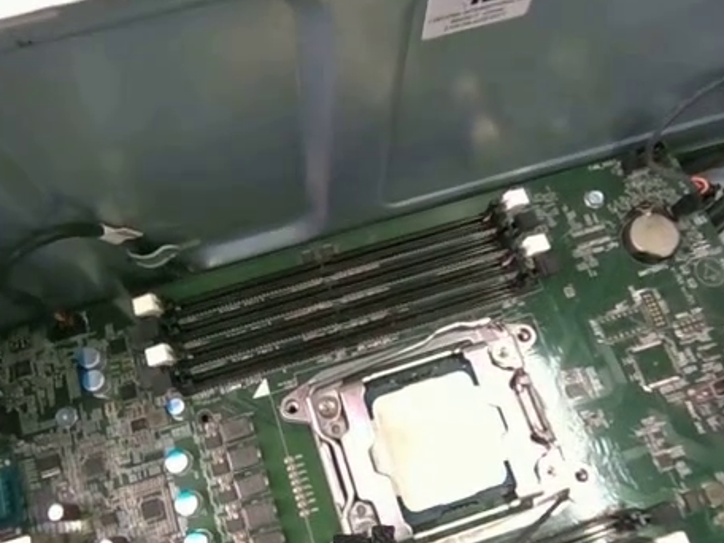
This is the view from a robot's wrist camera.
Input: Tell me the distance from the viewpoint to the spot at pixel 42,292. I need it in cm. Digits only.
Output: 22.1
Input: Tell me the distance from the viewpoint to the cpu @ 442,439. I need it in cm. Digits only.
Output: 22.4
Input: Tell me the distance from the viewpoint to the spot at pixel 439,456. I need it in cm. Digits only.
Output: 22.2
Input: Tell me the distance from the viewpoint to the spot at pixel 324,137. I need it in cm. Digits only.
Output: 19.9
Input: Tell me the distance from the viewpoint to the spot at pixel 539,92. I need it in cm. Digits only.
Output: 21.6
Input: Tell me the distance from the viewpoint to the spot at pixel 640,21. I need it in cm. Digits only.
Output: 19.8
